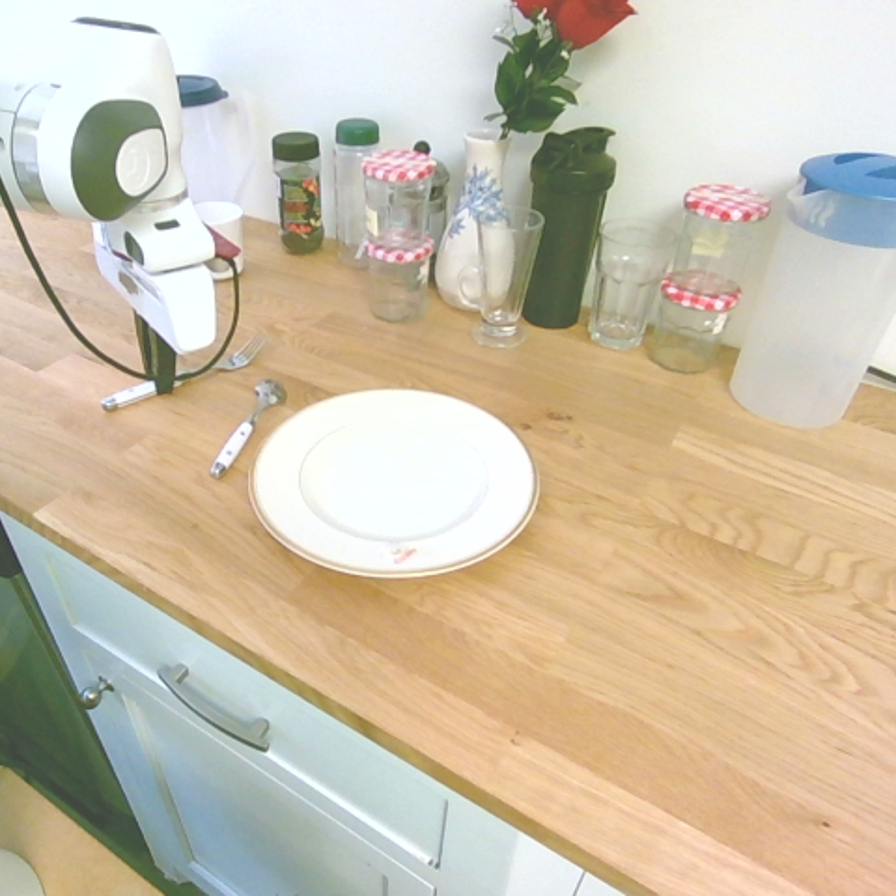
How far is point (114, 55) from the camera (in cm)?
54.7
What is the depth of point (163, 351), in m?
0.747
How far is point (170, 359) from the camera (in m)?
0.760
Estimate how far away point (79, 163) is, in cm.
51.2
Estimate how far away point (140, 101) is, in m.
0.557
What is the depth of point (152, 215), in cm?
63.4
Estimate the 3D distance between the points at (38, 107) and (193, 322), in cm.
20.1
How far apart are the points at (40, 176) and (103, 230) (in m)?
0.124
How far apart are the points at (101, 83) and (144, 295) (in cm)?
19.7
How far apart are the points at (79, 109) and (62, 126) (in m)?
0.017
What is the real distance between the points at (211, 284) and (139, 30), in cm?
19.8
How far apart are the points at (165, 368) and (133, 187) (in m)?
0.244
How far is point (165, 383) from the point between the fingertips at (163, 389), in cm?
1.7
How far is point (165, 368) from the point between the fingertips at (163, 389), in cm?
3.7
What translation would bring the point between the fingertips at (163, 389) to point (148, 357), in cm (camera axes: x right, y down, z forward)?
-0.6, -3.0, -3.2
